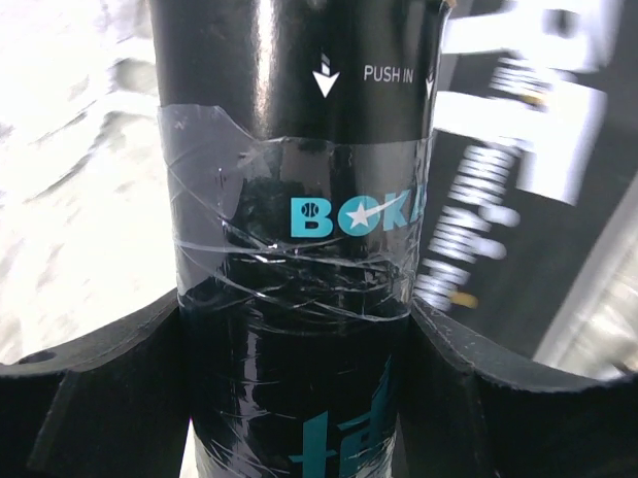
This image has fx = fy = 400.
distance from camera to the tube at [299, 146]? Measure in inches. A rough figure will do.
3 inches
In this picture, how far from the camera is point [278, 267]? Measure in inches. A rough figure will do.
3 inches
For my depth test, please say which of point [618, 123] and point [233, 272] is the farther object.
point [618, 123]
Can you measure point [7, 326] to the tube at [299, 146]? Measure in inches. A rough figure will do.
14 inches
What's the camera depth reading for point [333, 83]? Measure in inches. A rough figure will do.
3 inches
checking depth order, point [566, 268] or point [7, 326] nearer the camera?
point [566, 268]
